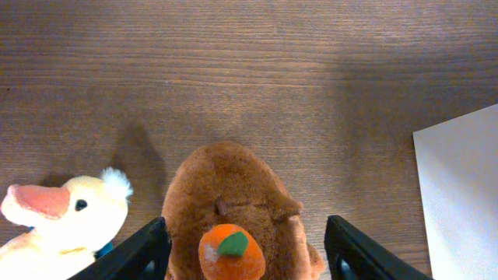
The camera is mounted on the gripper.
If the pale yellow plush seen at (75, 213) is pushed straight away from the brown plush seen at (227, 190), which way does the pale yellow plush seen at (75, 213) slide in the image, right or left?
left
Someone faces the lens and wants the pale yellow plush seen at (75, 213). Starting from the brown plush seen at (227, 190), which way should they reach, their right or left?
right
